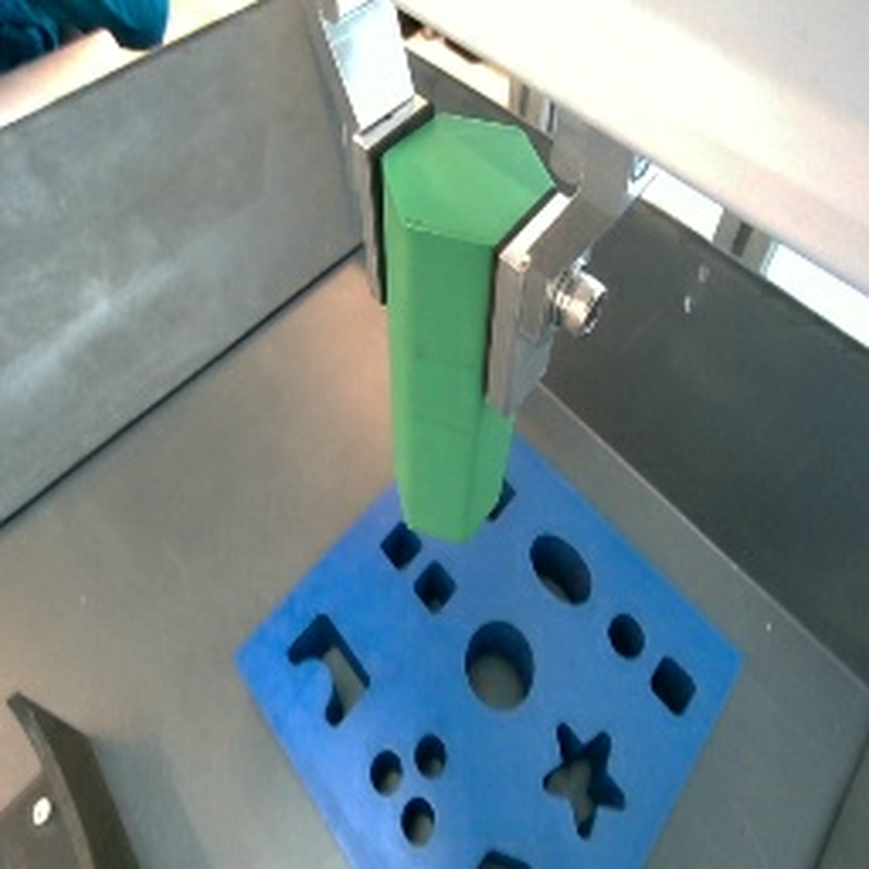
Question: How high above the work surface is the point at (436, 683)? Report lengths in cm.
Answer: 4.9 cm

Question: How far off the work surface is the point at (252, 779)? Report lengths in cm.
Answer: 0.0 cm

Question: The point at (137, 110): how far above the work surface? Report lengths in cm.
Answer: 16.1 cm

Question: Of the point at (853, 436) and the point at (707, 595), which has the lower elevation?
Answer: the point at (707, 595)

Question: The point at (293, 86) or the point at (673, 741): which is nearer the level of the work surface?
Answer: the point at (673, 741)

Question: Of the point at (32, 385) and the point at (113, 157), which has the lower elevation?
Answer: the point at (32, 385)

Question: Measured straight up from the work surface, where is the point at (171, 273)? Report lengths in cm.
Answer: 6.6 cm

